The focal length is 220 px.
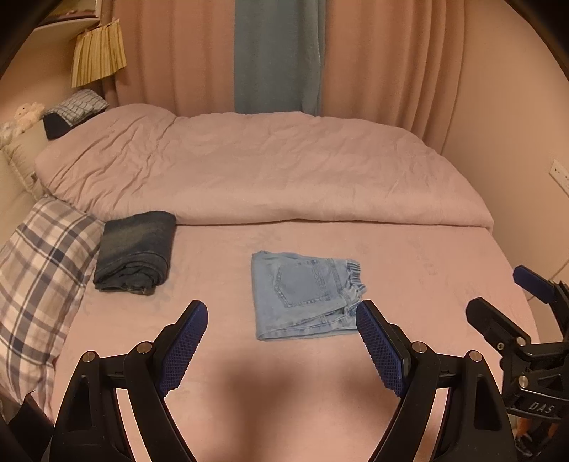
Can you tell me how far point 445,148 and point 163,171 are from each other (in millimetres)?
1749

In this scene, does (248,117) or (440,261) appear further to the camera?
(248,117)

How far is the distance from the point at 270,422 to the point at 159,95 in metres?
1.517

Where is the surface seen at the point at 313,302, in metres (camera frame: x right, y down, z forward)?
(0.058, 0.117, 0.427)

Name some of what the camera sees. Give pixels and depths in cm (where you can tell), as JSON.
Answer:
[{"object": "plaid pillow", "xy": [39, 270]}, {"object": "pink duvet", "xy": [256, 167], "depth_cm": 66.9}, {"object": "pink bed sheet", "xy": [409, 270], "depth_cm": 50.6}, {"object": "folded dark denim garment", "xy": [137, 252], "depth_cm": 40.8}]

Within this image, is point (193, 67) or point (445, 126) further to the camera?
point (445, 126)

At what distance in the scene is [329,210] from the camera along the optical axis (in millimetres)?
585

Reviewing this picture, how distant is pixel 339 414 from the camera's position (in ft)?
0.945

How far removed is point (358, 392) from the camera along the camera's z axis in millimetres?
316

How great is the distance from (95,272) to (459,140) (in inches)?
75.79

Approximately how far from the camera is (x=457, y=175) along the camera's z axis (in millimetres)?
746

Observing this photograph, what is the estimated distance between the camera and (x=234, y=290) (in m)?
0.460

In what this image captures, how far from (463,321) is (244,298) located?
54.2 centimetres

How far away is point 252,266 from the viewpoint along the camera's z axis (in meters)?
0.478

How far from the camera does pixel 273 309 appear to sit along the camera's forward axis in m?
0.422

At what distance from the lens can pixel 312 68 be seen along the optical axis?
0.839 meters

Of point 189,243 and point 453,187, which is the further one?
point 453,187

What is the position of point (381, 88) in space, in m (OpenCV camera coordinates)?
(0.571, -0.910, 0.974)
